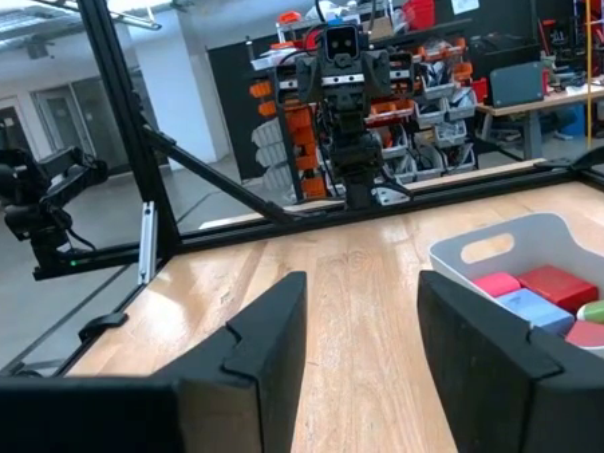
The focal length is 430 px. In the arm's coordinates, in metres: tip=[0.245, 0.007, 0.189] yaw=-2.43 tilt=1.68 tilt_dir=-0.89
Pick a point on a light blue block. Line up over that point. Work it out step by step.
Light blue block: pixel (524, 303)
Going straight down, the gripper lands: below the image
Gap right in the image ~ 0.139 m
Gap up in the image ~ 0.243 m
Image right, in the arm's axes = (cos(yaw), sin(yaw)) = (cos(-2.43), sin(-2.43)) = (-0.757, -0.653)
Image up, in the arm's axes = (-sin(yaw), cos(yaw)) = (0.653, -0.757)
Move = gap right * image right + gap up * image up = 0.139 * (-0.757, -0.653) + 0.243 * (0.653, -0.757) = (0.053, -0.275) m
Target = tip + move = (0.245, 0.007) + (0.053, -0.275) = (0.298, -0.268) m
Length of the move = sqrt(0.053**2 + (-0.275)**2) = 0.280 m
Lined up before the move (within 0.02 m)? 0.280 >= 0.02, so no
